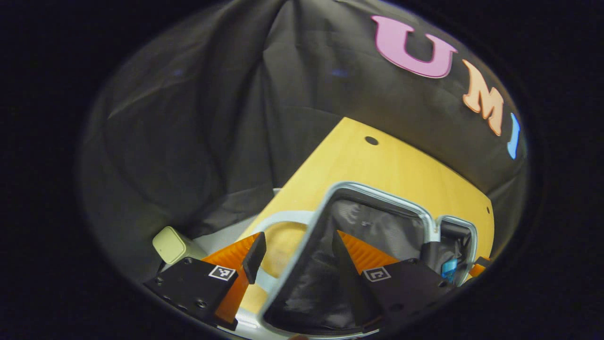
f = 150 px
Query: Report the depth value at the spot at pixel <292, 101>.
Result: ~57.5 centimetres
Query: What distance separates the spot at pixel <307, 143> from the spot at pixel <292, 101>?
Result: ~24.7 centimetres
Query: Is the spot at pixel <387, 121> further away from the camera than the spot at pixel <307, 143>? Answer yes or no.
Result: No
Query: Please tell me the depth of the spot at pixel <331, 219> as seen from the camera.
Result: ~22.2 centimetres
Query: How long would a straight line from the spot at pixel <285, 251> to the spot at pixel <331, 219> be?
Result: ~9.2 centimetres
